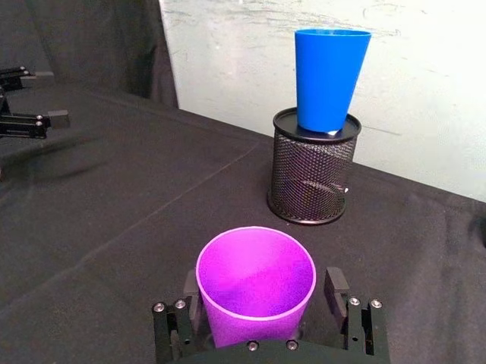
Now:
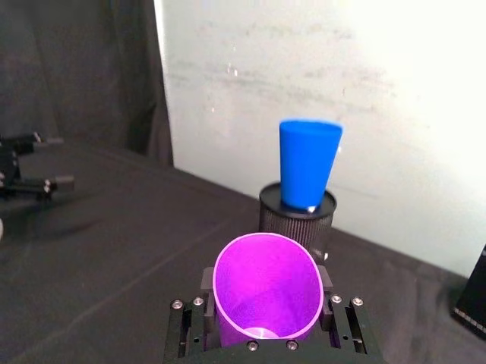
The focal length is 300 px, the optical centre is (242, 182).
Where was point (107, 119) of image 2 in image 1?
[105, 63]
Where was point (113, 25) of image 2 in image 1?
out of view
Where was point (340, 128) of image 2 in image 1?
[368, 34]
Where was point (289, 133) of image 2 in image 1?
[307, 41]
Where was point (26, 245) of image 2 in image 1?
[29, 189]
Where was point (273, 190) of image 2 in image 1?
[289, 116]
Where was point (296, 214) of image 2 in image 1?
[315, 139]
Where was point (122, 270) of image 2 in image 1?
[129, 209]
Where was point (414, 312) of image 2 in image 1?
[444, 243]
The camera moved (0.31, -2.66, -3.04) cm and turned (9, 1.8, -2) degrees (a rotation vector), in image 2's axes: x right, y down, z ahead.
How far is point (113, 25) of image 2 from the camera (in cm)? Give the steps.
Same point in image 1: out of view, so can't triangulate
Depth by eye ≈ 82.0 cm
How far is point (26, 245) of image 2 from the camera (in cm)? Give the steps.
Same point in image 1: (29, 189)
Lens distortion: small
Without the rotation = (29, 189) rotated by (-9, -1.8, 2) degrees = (10, 229)
Shift in x = 10 - 26 = -16 px
Pixels from centre = 10 - 242 = -232 px
Depth = (focal length * move right - pixels from centre * move ahead) / shift = (300 * 0.31 - (-232) * (-3.04)) / (-16) = (93 - 705.28) / (-16) = -612.28 / (-16) = 38.3 cm
